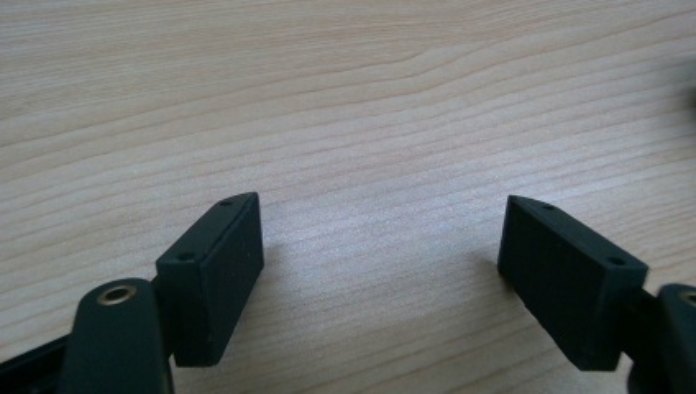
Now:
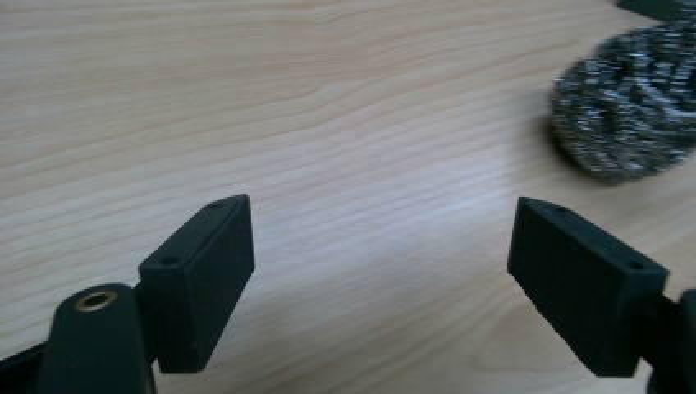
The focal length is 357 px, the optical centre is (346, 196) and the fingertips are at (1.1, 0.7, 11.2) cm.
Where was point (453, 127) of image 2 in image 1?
[582, 97]
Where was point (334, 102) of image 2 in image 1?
[439, 67]
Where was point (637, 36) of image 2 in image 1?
out of view
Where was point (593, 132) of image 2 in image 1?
out of view
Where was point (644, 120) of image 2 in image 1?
out of view
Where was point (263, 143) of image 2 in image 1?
[361, 108]
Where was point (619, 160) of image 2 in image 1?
out of view
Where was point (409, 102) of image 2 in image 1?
[526, 69]
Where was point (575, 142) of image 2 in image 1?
out of view
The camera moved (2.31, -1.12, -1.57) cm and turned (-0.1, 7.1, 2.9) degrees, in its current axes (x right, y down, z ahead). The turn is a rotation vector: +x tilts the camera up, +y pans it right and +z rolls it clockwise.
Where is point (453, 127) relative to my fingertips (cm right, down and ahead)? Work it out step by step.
Match in image 1: (582, 97)
Lens distortion: small
With the camera's turn undone = (582, 97) rotated by (0.1, -7.1, -2.9) degrees = (518, 93)
Parallax in x = 518 − 453 = 65 px
Pixels from centre = 518 − 346 = 172 px
Depth = (focal length × move right − pixels from centre × move ahead) / parallax = (357 × 2.31 − 172 × (-1.57)) / 65 = (824.67 − (-270.04)) / 65 = 1094.71 / 65 = 16.8 cm
Right of the camera = (x − centre x) × depth / focal length = (453 − 346) × 16.8 / 357 = 5.0 cm
Down from the camera = (y − centre y) × depth / focal length = (127 − 196) × 16.8 / 357 = -3.2 cm
Offset = (right, down, depth) − fingertips = (5.0, -3.2, 16.8) − (1.1, 0.7, 11.2) = (3.9, -3.9, 5.6) cm
Between the fingers? no
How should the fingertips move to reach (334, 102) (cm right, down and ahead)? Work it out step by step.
Match in image 1: (439, 67)
Lens distortion: small
With the camera's turn undone = (439, 67) rotated by (0.1, -7.1, -2.9) degrees = (387, 66)
Parallax in x = 387 − 334 = 53 px
Pixels from centre = 387 − 346 = 41 px
Depth = (focal length × move right − pixels from centre × move ahead) / parallax = (357 × 2.31 − 41 × (-1.57)) / 53 = (824.67 − (-64.37)) / 53 = 889.04 / 53 = 16.8 cm
Right of the camera = (x − centre x) × depth / focal length = (334 − 346) × 16.8 / 357 = -0.6 cm
Down from the camera = (y − centre y) × depth / focal length = (102 − 196) × 16.8 / 357 = -4.4 cm
Offset = (right, down, depth) − fingertips = (-0.6, -4.4, 16.8) − (1.1, 0.7, 11.2) = (-1.7, -5.1, 5.6) cm
Between the fingers? no
